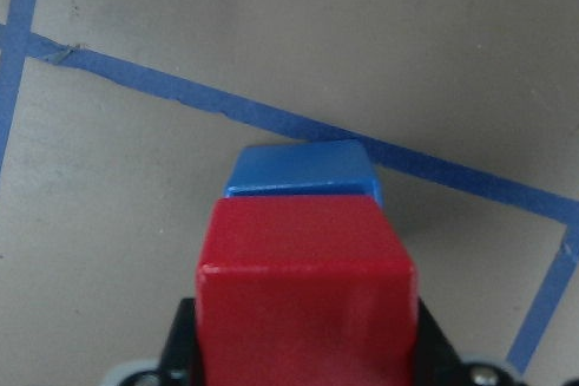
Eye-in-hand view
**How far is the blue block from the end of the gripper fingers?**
52 mm

